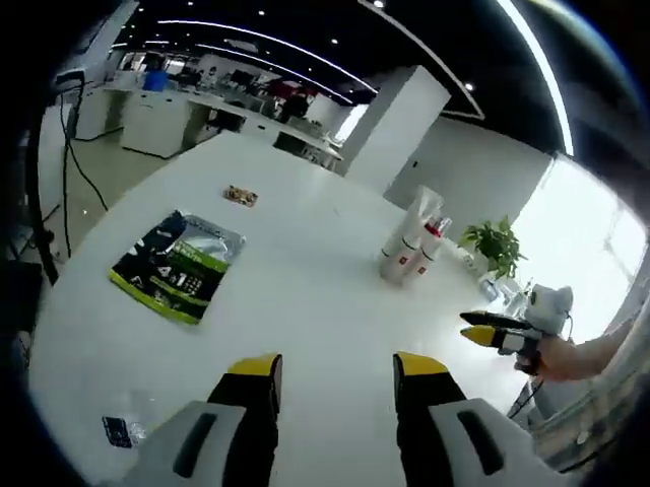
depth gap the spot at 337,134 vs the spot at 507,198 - 3.4 meters.
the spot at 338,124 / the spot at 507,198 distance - 5.0 meters.
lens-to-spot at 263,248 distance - 0.3 meters.
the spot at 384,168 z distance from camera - 2.7 meters.
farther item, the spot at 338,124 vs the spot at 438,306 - The spot at 338,124.
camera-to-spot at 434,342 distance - 0.3 meters.
